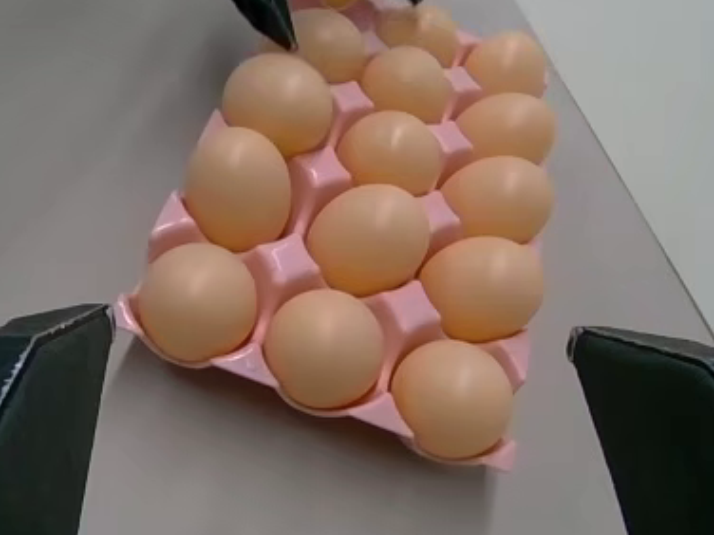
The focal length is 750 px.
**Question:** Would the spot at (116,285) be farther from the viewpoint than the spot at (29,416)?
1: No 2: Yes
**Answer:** 2

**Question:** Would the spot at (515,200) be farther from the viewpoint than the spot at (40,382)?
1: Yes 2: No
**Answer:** 1

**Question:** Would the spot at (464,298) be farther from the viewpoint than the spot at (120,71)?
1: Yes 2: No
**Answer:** 2

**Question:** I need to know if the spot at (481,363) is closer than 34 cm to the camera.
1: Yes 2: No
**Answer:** 1

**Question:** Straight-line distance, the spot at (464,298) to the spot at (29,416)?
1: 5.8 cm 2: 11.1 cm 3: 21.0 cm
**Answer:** 3

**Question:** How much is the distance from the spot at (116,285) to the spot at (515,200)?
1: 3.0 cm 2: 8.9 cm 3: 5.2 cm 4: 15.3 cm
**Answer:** 4

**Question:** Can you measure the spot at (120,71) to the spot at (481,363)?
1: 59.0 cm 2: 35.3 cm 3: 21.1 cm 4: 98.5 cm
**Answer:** 3

